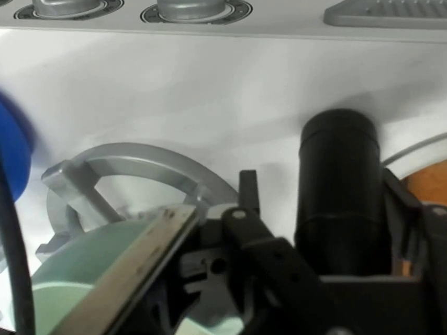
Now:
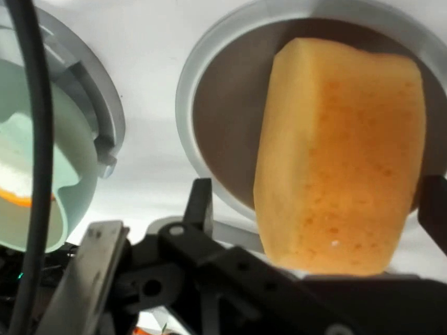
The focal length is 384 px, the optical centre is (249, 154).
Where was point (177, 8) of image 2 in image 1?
hidden
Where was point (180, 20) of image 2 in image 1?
hidden
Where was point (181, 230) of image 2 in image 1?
on the gripper
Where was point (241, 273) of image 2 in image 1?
on the gripper
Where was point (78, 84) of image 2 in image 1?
hidden
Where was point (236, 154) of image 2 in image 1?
hidden
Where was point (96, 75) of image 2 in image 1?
hidden
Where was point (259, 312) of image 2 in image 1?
on the gripper
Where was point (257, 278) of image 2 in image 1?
on the gripper
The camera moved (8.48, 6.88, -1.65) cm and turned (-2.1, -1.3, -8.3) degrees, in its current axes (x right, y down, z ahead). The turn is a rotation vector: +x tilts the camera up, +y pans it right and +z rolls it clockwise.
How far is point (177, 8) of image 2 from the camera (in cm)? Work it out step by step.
Same point in image 1: hidden, so can't triangulate
Depth by eye: about 19.4 cm
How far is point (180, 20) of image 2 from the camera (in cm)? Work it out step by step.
Same point in image 1: hidden, so can't triangulate
Depth by eye: about 19.8 cm
